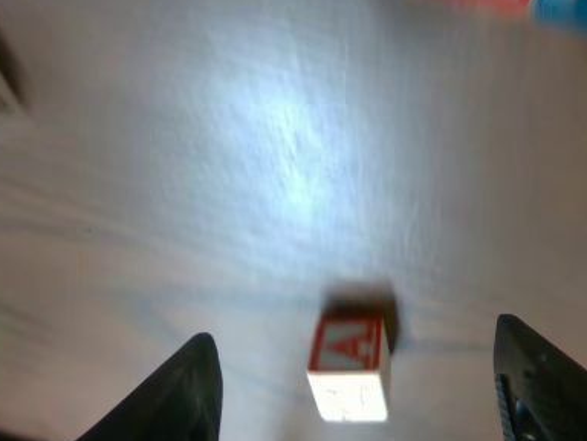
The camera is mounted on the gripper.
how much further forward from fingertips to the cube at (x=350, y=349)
8.2 centimetres

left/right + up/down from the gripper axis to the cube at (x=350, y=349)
0.4 centimetres right; 7.3 centimetres down

